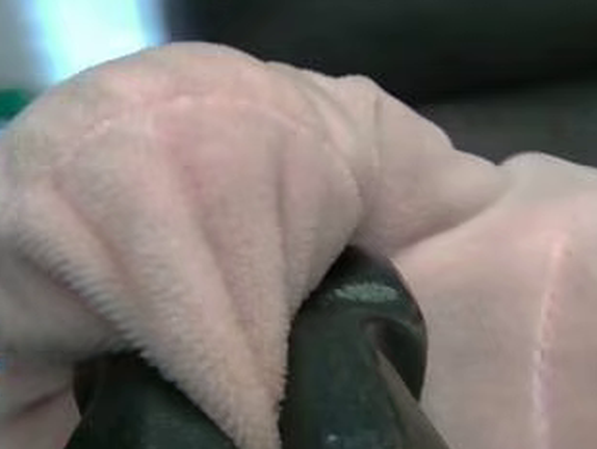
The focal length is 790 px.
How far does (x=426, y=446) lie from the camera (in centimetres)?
6.2

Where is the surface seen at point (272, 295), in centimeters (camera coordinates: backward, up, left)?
(-7.0, -0.6, 0.2)

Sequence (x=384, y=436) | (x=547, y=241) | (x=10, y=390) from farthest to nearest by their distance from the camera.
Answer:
(x=547, y=241) → (x=10, y=390) → (x=384, y=436)

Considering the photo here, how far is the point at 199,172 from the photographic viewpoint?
2.76 inches

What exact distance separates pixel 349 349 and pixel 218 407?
0.041ft

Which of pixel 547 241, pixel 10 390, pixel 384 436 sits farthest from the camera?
pixel 547 241

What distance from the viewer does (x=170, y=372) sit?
0.063m

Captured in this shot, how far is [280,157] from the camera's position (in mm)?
76

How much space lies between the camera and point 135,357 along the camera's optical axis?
0.065 meters

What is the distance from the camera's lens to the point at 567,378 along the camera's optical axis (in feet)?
0.355

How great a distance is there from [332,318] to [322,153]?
19 mm

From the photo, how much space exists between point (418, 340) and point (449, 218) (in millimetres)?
44

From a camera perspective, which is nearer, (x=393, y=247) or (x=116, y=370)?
(x=116, y=370)

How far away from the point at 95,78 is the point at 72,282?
0.075ft

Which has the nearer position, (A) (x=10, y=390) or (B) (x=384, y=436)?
(B) (x=384, y=436)

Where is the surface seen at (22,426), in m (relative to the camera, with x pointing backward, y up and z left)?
(-0.103, -0.028, 0.038)

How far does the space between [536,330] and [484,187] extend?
2.5 centimetres

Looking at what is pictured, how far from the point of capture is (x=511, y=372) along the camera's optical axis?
0.108 metres

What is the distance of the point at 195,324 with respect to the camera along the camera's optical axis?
0.208 ft

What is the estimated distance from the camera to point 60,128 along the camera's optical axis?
72 mm

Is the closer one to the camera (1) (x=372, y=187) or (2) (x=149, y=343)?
(2) (x=149, y=343)

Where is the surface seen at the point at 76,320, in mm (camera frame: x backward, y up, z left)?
(-69, -9, 20)
